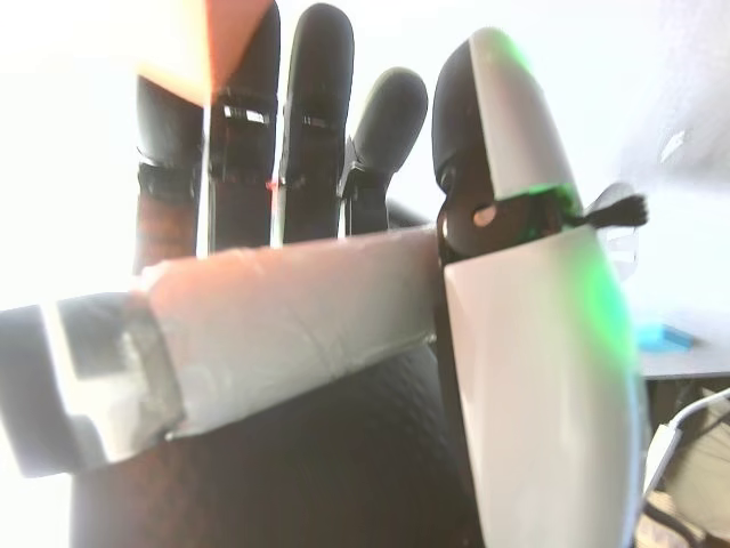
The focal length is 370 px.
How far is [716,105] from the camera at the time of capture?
13.5 cm

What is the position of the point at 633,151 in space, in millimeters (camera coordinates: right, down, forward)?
(131, -70, 171)

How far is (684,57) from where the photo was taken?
124mm

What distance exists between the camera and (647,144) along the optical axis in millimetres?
164

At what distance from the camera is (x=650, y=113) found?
149 mm

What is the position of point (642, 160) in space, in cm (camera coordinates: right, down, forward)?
(13.8, -6.7, 17.4)

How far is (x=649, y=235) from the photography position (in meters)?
0.227

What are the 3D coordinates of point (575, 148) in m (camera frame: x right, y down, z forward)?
(0.109, -0.076, 0.185)

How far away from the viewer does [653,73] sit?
0.133 m

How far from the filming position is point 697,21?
111 mm

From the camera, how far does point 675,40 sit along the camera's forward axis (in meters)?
0.120

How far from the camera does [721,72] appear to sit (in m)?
0.122
